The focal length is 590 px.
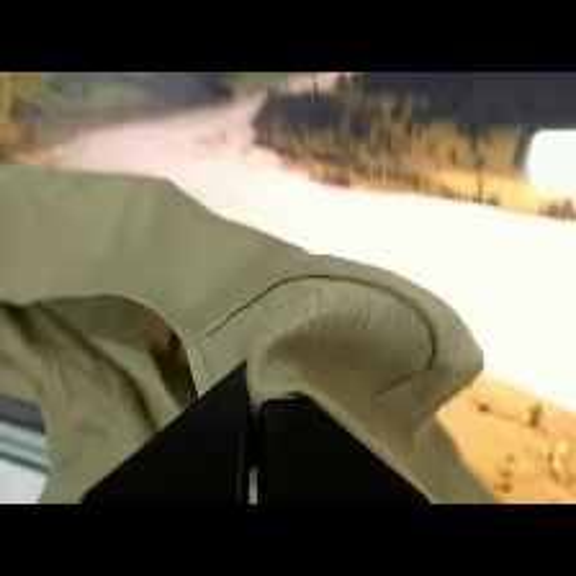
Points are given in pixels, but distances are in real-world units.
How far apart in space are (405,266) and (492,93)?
0.550 ft

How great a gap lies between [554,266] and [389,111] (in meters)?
0.206

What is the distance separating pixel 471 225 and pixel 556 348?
120 mm

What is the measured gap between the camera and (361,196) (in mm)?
542

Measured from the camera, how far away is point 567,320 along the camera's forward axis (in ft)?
1.477

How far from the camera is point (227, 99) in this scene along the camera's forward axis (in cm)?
64.0

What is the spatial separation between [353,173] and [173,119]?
236 mm

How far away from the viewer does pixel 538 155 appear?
0.483 m

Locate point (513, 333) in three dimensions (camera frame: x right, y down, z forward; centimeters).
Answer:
(20.7, 1.2, 46.5)

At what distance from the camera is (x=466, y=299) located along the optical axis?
1.591ft

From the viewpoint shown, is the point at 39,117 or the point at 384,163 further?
the point at 39,117

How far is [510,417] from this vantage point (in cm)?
45.6

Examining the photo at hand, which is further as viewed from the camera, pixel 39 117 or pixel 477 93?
pixel 39 117

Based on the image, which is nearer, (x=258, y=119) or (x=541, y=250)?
(x=541, y=250)

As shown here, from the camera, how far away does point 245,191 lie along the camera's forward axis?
0.601m

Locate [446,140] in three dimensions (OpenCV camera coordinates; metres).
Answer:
(0.173, -0.157, 0.520)

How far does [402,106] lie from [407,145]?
4.1 centimetres

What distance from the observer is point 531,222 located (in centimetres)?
47.5

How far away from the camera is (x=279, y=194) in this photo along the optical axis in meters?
0.582

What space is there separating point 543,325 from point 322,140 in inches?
10.41

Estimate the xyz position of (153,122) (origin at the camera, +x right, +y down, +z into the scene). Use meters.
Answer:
(-0.112, -0.227, 0.682)
